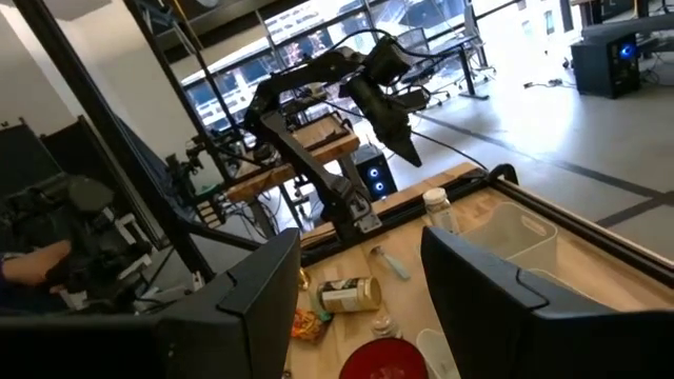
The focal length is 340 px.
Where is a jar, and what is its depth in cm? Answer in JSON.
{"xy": [350, 295], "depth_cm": 60.4}
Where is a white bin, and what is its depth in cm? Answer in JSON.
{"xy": [518, 236], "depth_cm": 60.4}
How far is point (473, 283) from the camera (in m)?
0.07
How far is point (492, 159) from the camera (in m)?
2.80
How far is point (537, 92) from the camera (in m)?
3.78
